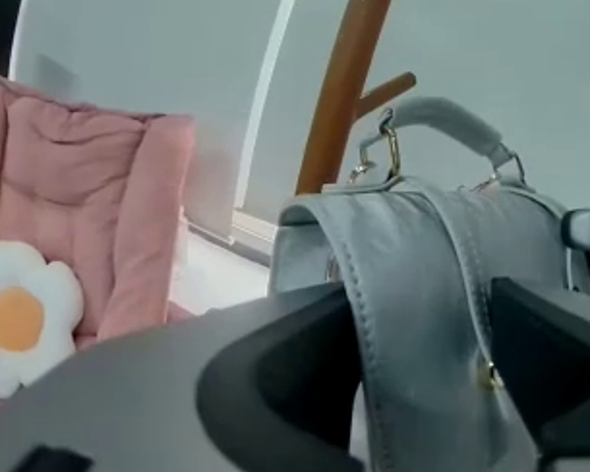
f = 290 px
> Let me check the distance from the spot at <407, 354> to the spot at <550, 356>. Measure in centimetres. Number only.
5
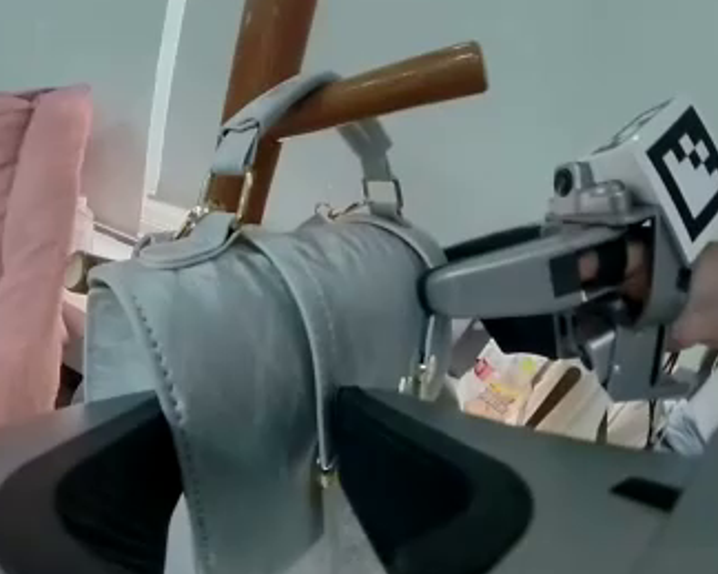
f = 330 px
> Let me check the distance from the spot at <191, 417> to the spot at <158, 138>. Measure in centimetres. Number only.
71
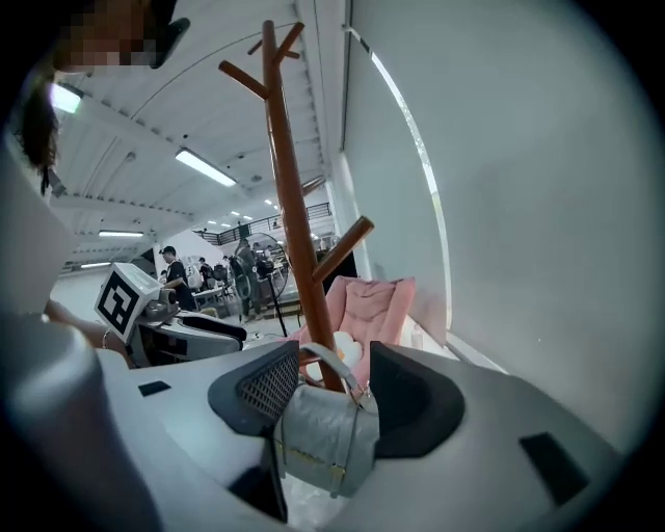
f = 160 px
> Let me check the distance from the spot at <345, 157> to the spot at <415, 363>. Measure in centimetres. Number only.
270
